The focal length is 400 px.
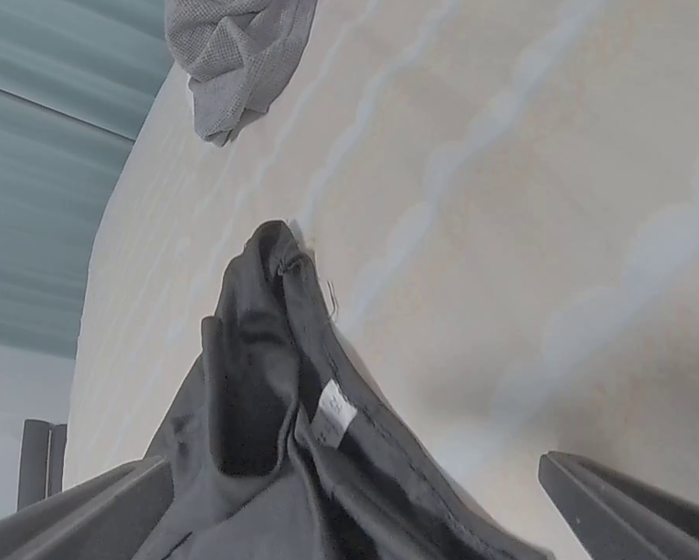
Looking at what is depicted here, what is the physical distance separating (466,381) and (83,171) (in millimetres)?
1834

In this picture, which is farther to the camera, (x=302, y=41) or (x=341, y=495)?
(x=302, y=41)

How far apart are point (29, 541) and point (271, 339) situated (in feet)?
0.500

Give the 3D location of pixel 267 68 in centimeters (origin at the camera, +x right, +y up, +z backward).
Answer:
(-6.2, 15.9, -28.0)

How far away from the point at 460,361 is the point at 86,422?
78.1 cm

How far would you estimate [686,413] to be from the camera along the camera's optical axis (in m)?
0.075

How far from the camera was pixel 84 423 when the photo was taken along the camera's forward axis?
676 millimetres

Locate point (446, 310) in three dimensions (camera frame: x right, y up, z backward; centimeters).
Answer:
(3.3, -1.1, -13.5)

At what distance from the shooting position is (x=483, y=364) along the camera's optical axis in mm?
120

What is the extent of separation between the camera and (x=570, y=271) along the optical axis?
105mm

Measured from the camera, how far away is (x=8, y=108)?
1163mm

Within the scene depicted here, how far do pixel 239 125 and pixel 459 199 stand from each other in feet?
0.902

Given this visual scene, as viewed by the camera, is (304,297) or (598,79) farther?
(304,297)

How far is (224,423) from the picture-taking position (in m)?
0.166

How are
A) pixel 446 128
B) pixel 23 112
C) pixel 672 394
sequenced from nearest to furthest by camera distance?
1. pixel 672 394
2. pixel 446 128
3. pixel 23 112

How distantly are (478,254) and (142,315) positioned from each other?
1.450 feet

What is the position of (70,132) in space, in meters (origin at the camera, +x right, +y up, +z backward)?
(-1.099, 0.572, -1.334)

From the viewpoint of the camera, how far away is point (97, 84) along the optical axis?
1.247 m

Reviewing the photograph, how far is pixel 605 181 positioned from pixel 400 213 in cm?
8.0

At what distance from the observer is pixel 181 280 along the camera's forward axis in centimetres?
35.9

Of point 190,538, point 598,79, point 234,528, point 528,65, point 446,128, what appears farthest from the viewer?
point 190,538

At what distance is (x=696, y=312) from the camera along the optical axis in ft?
0.255

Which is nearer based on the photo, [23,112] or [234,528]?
[234,528]
